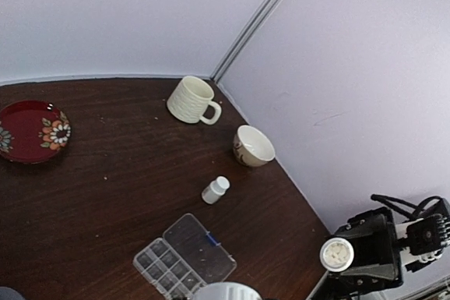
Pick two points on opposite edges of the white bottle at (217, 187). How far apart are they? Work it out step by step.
Actual span ≈ 6.5 cm
Edges: (204, 201), (226, 179)
Apparent span = sqrt((226 - 204)^2 + (201 - 179)^2) = 31 px
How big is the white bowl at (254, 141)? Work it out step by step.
Actual span ≈ 11.6 cm
Edges: (241, 125), (261, 165)
Apparent span = sqrt((261 - 241)^2 + (165 - 125)^2) = 45 px
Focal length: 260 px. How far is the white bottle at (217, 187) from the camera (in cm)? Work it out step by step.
Depth = focal length * actual span / apparent span = 260 * 6.5 / 31 = 54.5 cm
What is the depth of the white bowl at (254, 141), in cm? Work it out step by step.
Depth = focal length * actual span / apparent span = 260 * 11.6 / 45 = 67.0 cm
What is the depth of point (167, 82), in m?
0.727
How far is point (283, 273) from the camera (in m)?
0.531
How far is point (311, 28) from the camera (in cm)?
68.4
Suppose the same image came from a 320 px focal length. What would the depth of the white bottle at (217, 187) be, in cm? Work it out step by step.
Depth = focal length * actual span / apparent span = 320 * 6.5 / 31 = 67.1 cm
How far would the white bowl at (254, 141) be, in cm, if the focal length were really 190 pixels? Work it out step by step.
Depth = focal length * actual span / apparent span = 190 * 11.6 / 45 = 49.0 cm
